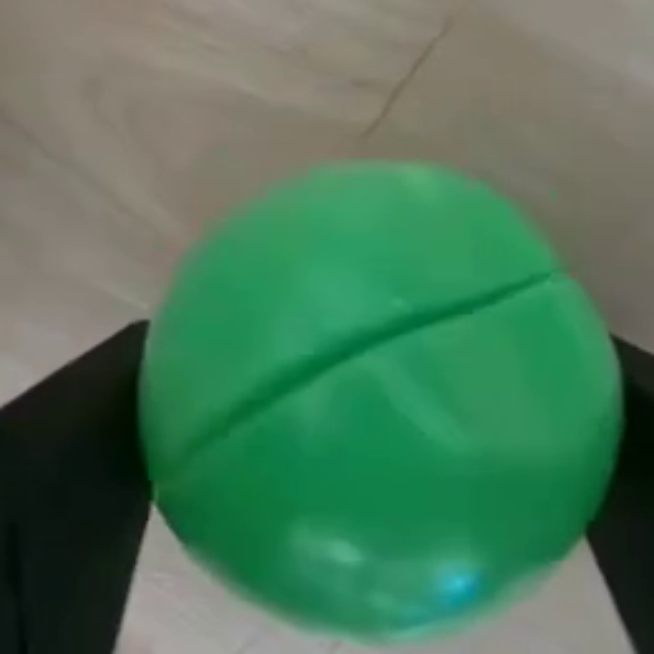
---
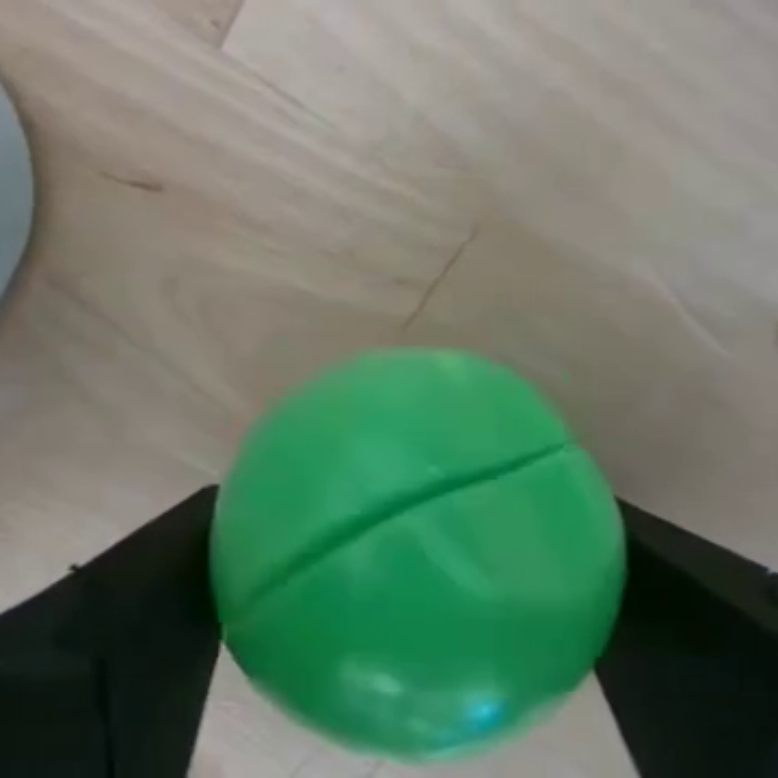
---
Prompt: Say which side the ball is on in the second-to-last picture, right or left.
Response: Left

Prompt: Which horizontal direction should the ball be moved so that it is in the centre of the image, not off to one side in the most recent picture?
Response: Right

